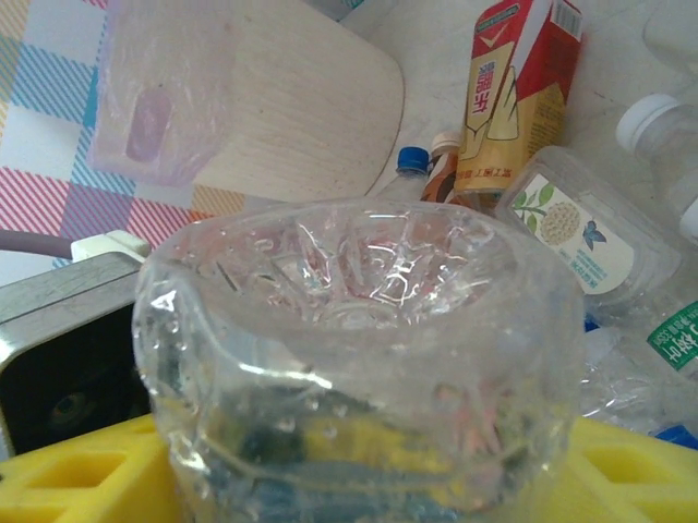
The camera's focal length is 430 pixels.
Compute the norm of the vector from the carton at column 513, row 98 to the surface at column 73, row 455. Report lengths in cm.
around 30.3 cm
From this vantage point, how far off is the carton at column 513, row 98, in cm?
around 28.6 cm
What distance separates the surface at column 479, row 75 from the surface at column 62, row 192, in cm?
around 59.7 cm
how far away is the surface at column 479, row 75 from the camera in this shot
Report lengths in cm.
around 30.8 cm
